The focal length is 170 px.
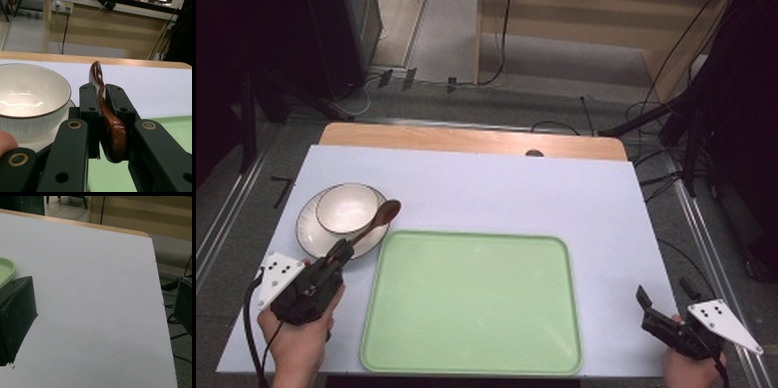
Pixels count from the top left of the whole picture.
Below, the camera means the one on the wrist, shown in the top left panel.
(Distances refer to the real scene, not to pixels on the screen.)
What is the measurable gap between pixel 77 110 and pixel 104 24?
1.57 meters

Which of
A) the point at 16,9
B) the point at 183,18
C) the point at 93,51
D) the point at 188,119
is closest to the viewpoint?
the point at 188,119

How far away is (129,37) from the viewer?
1.66 meters

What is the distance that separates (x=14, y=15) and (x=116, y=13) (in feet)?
7.34

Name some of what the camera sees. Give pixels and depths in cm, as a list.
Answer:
- bowl (18, 96): 24.1 cm

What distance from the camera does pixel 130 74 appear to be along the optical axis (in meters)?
0.47

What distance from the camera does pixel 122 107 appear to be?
3.46 inches

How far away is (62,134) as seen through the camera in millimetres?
67

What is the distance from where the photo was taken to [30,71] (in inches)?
9.69

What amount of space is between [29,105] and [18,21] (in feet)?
9.82

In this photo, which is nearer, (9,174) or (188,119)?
(9,174)

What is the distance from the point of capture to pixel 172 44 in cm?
155.4

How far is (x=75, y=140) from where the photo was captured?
0.07 metres

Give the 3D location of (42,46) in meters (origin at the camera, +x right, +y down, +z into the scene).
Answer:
(-0.508, -0.476, 1.618)

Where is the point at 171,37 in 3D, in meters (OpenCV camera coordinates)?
(0.652, -0.511, 1.556)

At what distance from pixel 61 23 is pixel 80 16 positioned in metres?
0.17

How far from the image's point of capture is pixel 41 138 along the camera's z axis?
0.734 feet

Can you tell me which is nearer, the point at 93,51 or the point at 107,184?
the point at 107,184
